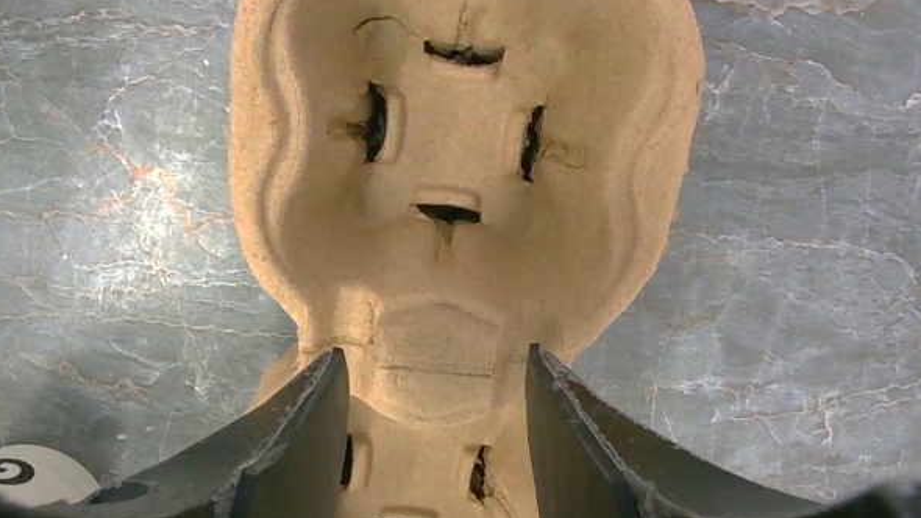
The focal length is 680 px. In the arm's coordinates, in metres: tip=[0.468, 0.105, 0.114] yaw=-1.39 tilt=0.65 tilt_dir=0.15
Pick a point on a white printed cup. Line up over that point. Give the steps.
White printed cup: at (30, 475)
Spot straight below the gripper: (434, 338)
Gap right in the picture ≈ -0.148 m
Gap up in the picture ≈ -0.072 m
Picture right, in the arm's axes = (cos(yaw), sin(yaw)) = (cos(-1.39), sin(-1.39)) = (0.180, -0.984)
Picture up, in the arm's axes = (-sin(yaw), cos(yaw)) = (0.984, 0.180)
Move = gap right × picture right + gap up × picture up = -0.148 × (0.180, -0.984) + (-0.072) × (0.984, 0.180) = (-0.097, 0.133) m
New position = tip + move = (0.468, 0.105) + (-0.097, 0.133) = (0.371, 0.238) m
Length of the move = √((-0.097)² + 0.133²) = 0.165 m
Lined up already (within 0.02 m)? 0.165 ≥ 0.02, so no
